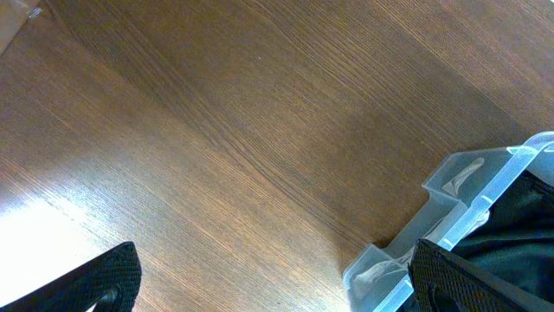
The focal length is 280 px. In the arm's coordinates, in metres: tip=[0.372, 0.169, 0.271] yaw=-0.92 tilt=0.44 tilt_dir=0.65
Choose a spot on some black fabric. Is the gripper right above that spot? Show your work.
Black fabric: pixel (508, 247)
Going straight down, the gripper lands at: (276, 177)
Gap right in the image ~ 0.307 m
Gap up in the image ~ -0.087 m
Image right, in the arm's axes = (cos(yaw), sin(yaw)) = (cos(-0.92), sin(-0.92)) = (0.606, -0.796)
Image up, in the arm's axes = (-sin(yaw), cos(yaw)) = (0.796, 0.606)
Move = gap right * image right + gap up * image up = 0.307 * (0.606, -0.796) + (-0.087) * (0.796, 0.606) = (0.117, -0.297) m
New position = tip + move = (0.372, 0.169) + (0.117, -0.297) = (0.489, -0.128) m
Length of the move = sqrt(0.117**2 + (-0.297)**2) = 0.319 m
Lined up (within 0.02 m)? 0.319 >= 0.02, so no
